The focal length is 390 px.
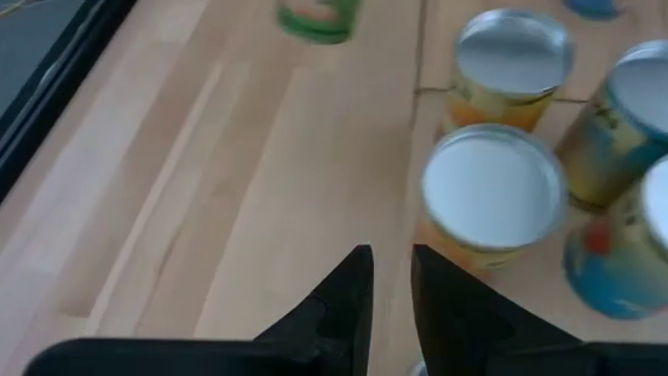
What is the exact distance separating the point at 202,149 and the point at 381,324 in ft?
0.788

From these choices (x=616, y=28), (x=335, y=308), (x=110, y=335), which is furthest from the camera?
(x=616, y=28)

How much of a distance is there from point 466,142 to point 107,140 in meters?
0.372

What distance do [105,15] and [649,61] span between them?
549 millimetres

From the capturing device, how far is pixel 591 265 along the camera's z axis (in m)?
0.228

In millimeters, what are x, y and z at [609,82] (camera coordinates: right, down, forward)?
(153, -59, 209)

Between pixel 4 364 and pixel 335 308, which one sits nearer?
pixel 335 308

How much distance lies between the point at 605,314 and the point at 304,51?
371 mm

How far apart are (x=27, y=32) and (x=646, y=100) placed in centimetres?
245.0

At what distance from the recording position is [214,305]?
12.64 inches

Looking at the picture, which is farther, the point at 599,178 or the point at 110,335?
the point at 110,335

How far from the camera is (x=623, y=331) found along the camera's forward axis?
0.241 meters

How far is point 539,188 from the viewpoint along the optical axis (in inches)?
7.26

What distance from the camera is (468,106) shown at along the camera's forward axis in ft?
0.766

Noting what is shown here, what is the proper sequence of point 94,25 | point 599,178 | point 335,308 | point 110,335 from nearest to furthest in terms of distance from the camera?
point 335,308, point 599,178, point 110,335, point 94,25

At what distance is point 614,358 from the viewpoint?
0.033 metres

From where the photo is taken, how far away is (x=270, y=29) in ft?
1.519

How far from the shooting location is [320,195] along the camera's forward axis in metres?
0.356

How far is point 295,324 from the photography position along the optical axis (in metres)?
0.063

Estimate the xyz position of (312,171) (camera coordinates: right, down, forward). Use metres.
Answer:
(-0.019, -0.016, 0.368)

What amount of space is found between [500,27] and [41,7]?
2.451 m

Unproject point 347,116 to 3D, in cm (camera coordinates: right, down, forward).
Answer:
(1.4, -7.1, 39.1)

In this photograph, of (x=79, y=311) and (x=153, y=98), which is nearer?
(x=79, y=311)
